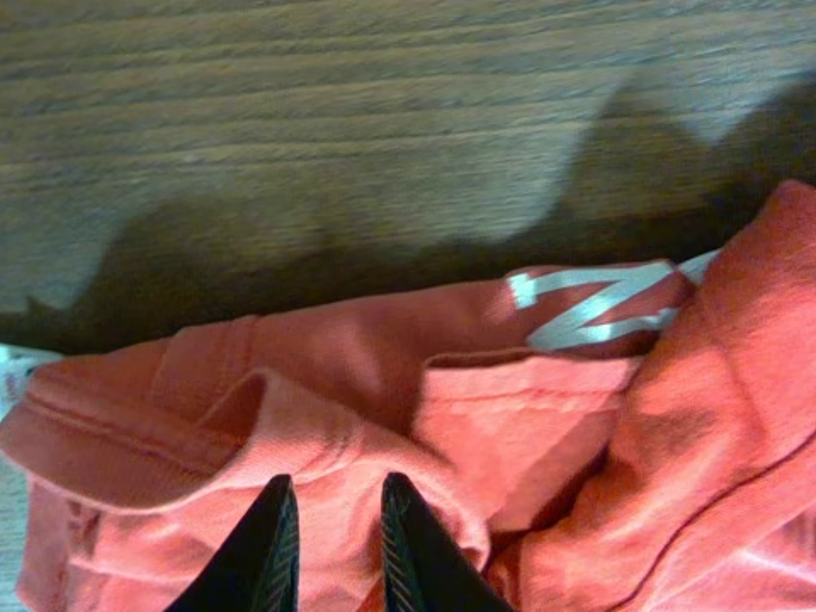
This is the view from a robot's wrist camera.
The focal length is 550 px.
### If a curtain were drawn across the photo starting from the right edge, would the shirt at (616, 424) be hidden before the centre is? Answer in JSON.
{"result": "yes"}

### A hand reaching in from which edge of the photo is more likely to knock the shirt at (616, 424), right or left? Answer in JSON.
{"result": "right"}

